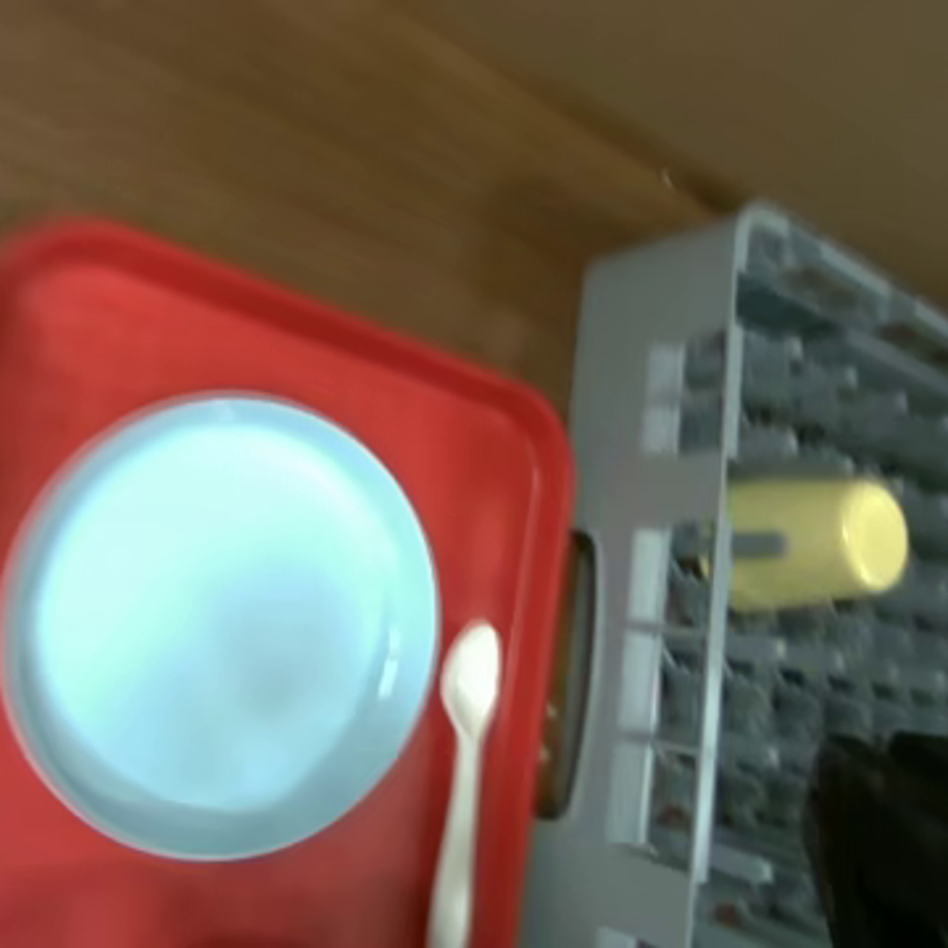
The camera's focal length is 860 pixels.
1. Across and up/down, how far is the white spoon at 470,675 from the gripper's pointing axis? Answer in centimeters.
right: 3cm and down: 20cm
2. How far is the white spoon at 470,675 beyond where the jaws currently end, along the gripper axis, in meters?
about 0.26m
